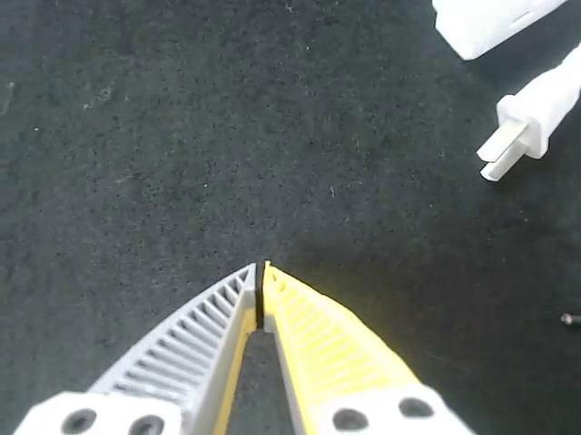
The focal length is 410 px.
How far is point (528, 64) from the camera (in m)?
0.143
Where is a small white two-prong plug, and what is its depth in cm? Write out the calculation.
Position in the image: (531, 113)
Edges: (489, 181), (562, 62)
Apparent size = sqrt((562 - 489)**2 + (181 - 62)**2) = 140 px
Real size ~ 4.3 cm
Distance from the camera = focal length * real size / apparent size = 410 * 4.3 / 140 = 12.6 cm
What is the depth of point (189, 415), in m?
0.074
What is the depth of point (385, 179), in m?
0.143
